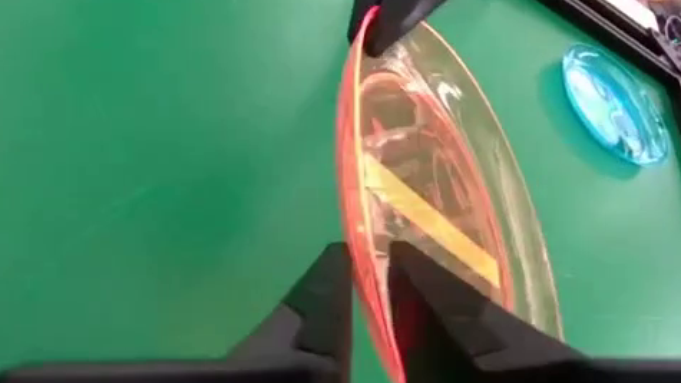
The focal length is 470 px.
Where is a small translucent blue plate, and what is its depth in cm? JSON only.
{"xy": [615, 108], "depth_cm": 51.3}
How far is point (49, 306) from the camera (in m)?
0.200
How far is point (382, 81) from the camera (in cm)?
15.9
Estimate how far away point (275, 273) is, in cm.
25.5
